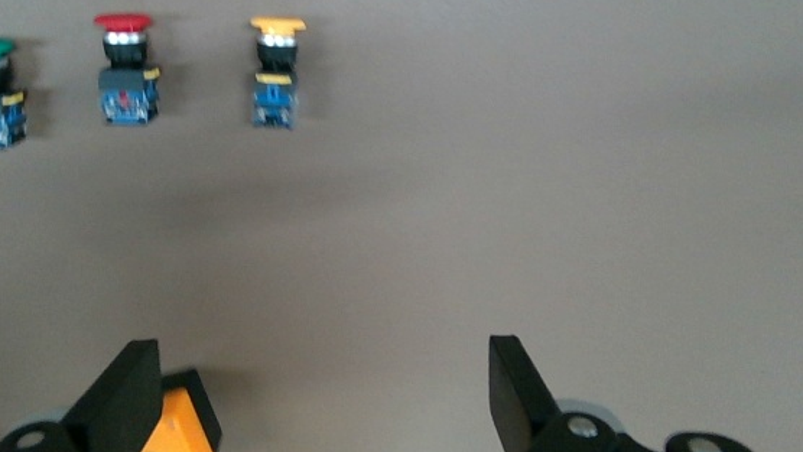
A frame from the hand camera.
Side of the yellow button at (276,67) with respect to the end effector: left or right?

left

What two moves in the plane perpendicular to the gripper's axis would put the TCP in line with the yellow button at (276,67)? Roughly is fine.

left by 5 cm, up by 9 cm

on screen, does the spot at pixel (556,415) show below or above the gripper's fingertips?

below

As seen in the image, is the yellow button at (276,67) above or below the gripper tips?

above

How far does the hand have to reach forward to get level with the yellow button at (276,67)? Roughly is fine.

25 cm

